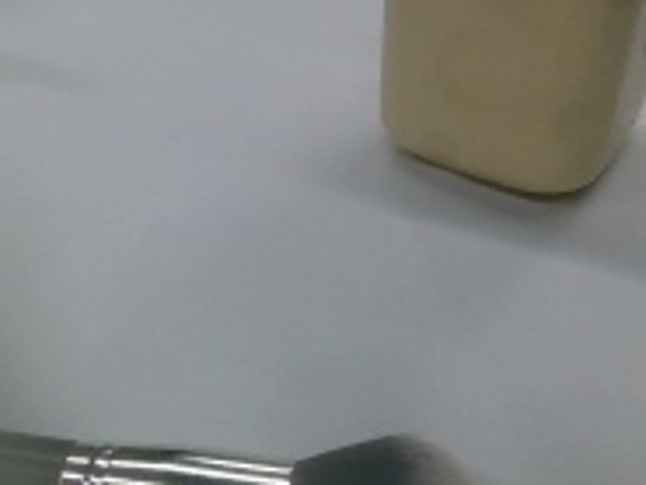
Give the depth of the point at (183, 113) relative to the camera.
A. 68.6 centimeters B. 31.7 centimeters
B
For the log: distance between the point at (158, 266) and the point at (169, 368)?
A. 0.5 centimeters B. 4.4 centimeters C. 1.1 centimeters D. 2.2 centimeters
B
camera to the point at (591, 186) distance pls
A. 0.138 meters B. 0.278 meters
B
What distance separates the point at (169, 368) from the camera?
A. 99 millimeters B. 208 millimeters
B
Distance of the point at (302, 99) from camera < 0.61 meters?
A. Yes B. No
A
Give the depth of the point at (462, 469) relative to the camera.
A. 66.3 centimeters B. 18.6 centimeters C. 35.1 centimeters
B
